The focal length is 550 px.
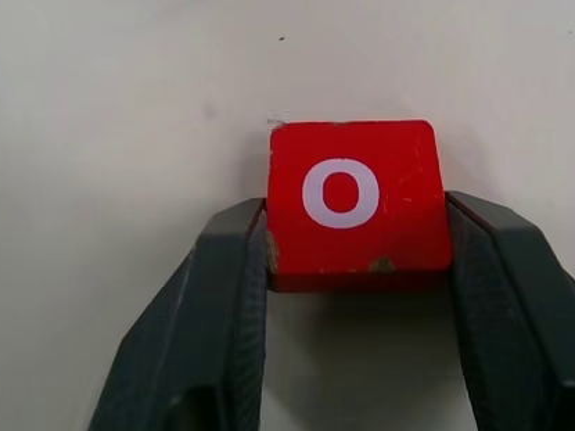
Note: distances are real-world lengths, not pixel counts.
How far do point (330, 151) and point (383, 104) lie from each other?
0.101 feet

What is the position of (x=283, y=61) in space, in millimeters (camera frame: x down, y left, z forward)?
(-37, 1, 131)

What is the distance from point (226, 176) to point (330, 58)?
0.040m

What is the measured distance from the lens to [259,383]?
0.079m

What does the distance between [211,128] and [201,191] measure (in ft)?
0.053

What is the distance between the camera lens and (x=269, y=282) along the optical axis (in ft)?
0.308

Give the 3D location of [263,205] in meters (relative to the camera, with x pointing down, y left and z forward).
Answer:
(-0.002, 0.004, 0.097)

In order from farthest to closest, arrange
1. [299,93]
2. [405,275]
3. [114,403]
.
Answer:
[299,93] > [405,275] > [114,403]

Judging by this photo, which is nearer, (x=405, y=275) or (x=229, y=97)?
(x=405, y=275)

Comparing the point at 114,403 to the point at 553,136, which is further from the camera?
the point at 553,136

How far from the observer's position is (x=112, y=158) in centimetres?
12.2

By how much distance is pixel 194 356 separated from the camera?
0.063m

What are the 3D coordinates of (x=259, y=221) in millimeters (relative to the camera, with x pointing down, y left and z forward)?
(1, 4, 89)

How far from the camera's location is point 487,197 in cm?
11.0

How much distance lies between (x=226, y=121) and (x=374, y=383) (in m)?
0.064

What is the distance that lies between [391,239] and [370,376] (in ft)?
0.084

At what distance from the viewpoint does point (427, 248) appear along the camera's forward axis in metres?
0.090

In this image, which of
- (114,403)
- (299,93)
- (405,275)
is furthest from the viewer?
(299,93)

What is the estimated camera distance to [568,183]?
0.110 m

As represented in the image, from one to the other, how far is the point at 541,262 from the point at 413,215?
27 millimetres

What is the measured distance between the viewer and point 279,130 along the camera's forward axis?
0.335 feet

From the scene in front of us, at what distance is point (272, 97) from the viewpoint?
0.413 ft
